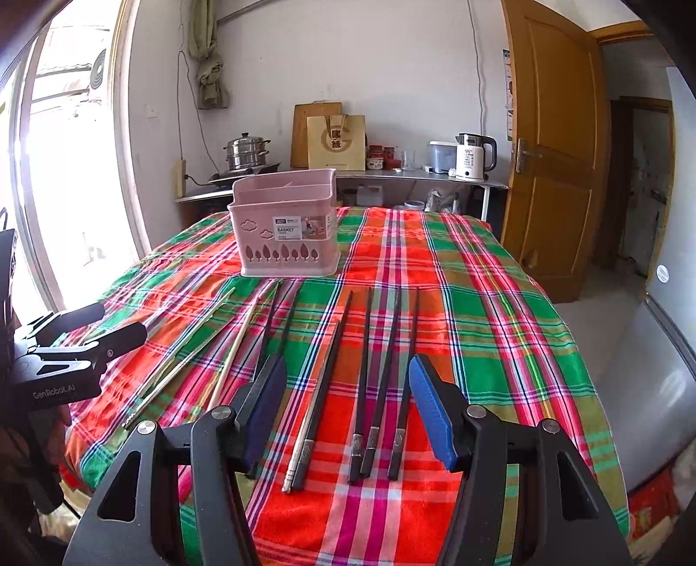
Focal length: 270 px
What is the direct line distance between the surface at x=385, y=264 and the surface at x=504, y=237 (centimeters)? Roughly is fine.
approximately 118 cm

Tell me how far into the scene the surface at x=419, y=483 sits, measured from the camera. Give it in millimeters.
approximately 137 mm

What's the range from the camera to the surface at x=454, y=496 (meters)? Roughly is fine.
approximately 0.12 m

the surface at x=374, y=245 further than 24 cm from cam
yep

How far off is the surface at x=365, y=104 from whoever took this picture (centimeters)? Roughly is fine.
approximately 136 cm

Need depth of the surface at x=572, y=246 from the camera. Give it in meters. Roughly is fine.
approximately 1.22 m

